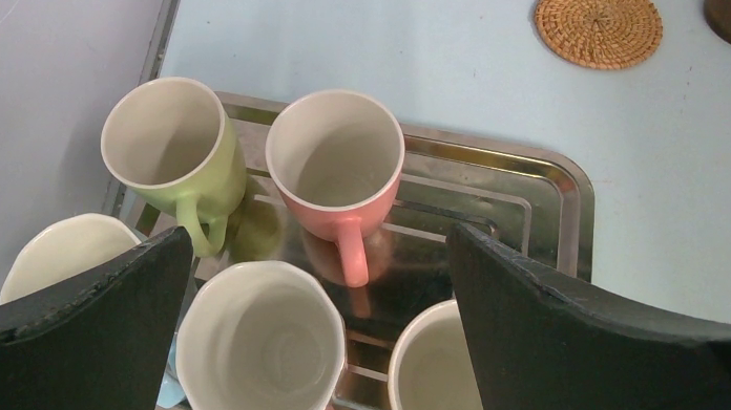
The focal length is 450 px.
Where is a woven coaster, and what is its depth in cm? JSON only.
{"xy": [598, 20], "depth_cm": 40.7}
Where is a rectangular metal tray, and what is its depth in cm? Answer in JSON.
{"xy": [508, 188], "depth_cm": 35.2}
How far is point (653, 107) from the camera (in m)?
0.370
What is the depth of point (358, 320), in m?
0.325
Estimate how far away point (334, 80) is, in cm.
41.3
